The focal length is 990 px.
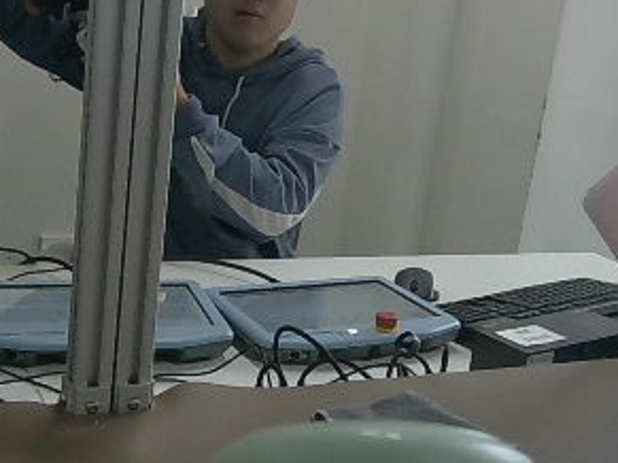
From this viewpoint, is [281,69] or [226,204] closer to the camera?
[226,204]

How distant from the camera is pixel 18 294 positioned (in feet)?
4.02

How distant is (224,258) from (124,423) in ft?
2.95

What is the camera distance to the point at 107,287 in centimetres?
73.4

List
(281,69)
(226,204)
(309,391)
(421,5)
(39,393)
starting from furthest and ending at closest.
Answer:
(421,5) → (281,69) → (226,204) → (39,393) → (309,391)

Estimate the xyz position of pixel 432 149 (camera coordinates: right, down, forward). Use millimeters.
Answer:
(342, -227, 2762)

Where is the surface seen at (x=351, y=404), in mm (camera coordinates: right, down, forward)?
(37, 149, 845)

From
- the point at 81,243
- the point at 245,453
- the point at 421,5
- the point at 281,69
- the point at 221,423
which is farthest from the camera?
the point at 421,5

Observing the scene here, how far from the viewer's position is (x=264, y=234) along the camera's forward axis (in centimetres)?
163.1

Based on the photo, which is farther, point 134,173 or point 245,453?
point 134,173

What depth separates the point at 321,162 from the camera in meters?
1.73

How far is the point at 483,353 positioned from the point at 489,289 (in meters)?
0.41

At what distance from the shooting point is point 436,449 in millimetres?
127

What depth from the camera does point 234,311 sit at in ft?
4.15

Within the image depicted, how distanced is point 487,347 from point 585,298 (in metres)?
0.40

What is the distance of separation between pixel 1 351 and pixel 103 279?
39.9 cm

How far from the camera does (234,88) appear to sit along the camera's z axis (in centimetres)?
178.7

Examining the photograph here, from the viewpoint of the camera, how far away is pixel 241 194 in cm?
158.3

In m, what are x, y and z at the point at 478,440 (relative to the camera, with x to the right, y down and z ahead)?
(0.023, 0.028, 0.131)

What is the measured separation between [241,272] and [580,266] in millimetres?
696

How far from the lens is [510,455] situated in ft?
0.44

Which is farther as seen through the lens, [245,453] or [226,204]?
[226,204]

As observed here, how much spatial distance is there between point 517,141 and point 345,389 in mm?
1791
